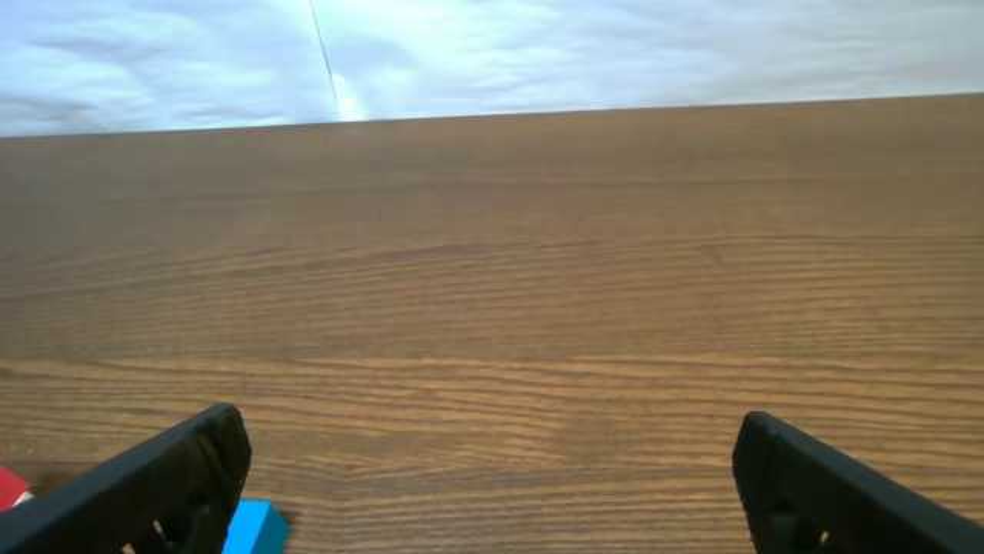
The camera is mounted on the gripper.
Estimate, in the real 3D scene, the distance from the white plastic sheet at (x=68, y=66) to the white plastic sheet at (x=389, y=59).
The distance from the white plastic sheet at (x=68, y=66) to the white plastic sheet at (x=389, y=59) is 39.9 centimetres.
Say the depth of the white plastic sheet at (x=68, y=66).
The distance between the lens and the white plastic sheet at (x=68, y=66) is 60.8 centimetres.
